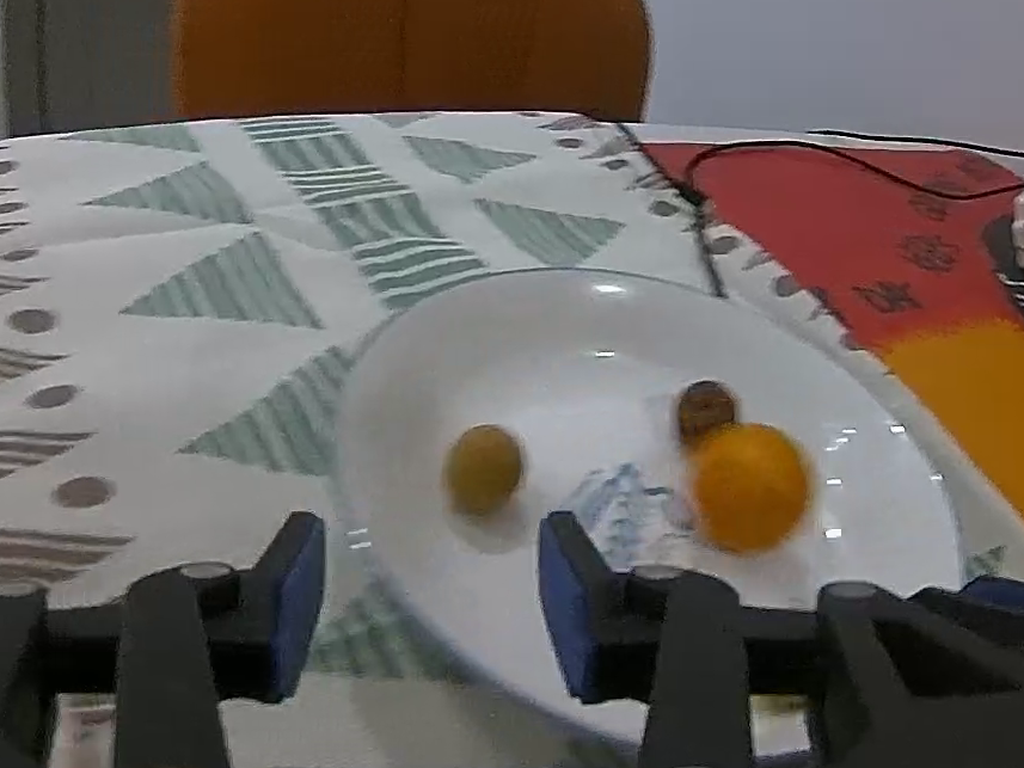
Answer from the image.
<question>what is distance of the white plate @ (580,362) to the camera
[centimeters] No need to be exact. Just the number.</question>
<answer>33</answer>
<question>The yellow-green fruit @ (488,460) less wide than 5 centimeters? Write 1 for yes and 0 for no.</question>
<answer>1</answer>
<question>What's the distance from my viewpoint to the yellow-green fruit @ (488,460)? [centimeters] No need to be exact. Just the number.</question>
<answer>27</answer>
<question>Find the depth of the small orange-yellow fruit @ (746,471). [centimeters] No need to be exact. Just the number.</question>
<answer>27</answer>
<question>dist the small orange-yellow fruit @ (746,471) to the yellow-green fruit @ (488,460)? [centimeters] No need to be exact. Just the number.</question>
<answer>8</answer>
